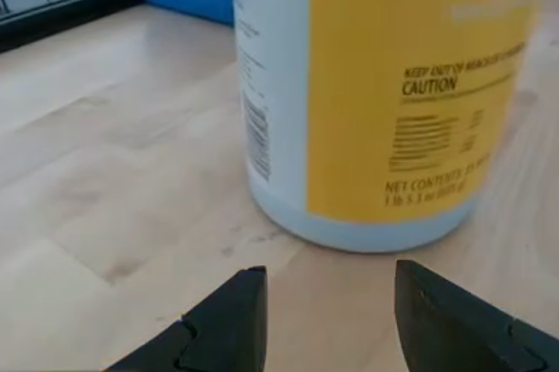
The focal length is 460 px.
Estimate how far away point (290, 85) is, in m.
0.15
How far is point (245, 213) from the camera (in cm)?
20.8
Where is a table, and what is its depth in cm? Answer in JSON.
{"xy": [327, 320], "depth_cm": 16.2}
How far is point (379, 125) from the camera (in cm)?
14.6
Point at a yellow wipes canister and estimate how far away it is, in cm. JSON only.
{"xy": [396, 78], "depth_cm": 13.5}
